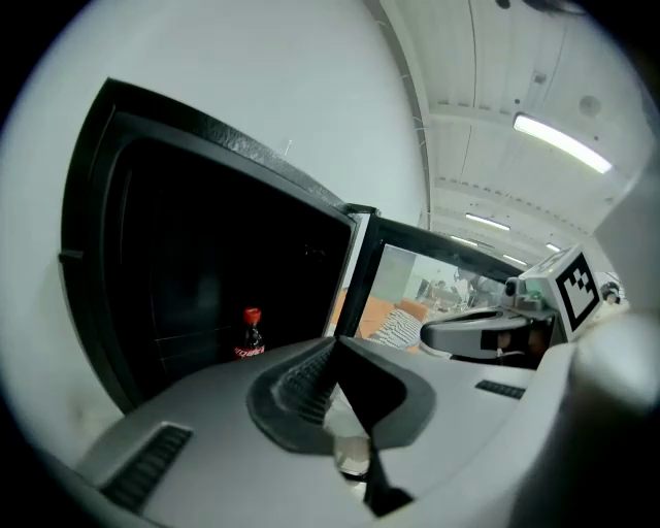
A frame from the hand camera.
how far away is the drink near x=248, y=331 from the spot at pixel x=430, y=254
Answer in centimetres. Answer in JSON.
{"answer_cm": 37.5}
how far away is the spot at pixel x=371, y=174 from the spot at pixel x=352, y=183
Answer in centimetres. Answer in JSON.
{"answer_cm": 27.9}
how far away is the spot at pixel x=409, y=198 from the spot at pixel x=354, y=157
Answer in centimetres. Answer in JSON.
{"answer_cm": 170.8}
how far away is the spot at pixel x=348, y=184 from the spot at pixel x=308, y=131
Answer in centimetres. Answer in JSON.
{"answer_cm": 39.4}
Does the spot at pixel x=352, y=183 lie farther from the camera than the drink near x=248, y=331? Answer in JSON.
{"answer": true}
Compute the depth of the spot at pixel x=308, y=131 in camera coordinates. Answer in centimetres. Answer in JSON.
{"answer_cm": 50.6}
